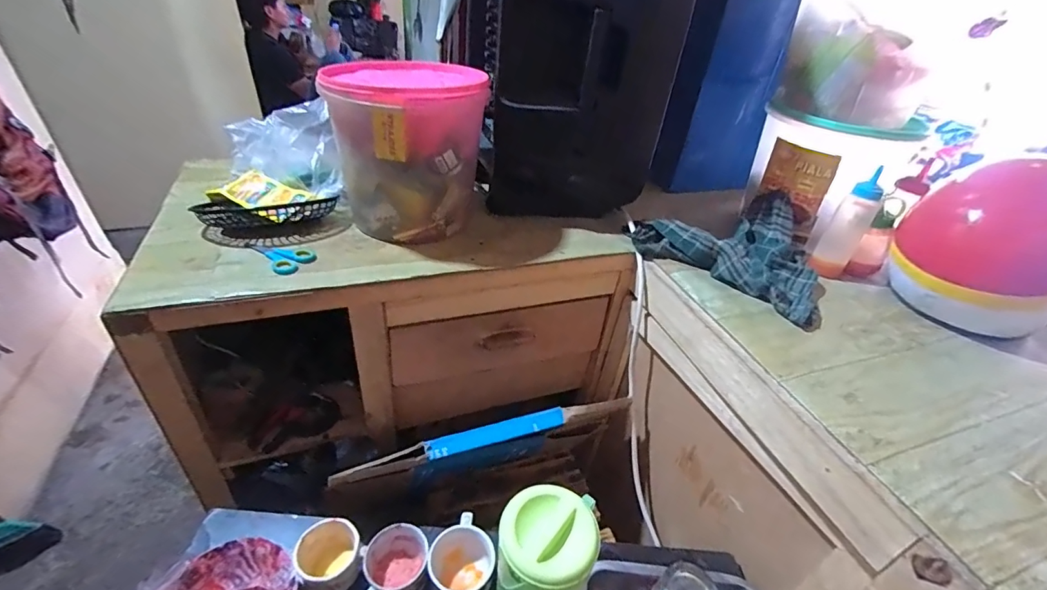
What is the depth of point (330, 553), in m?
0.571
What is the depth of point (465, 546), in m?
0.588
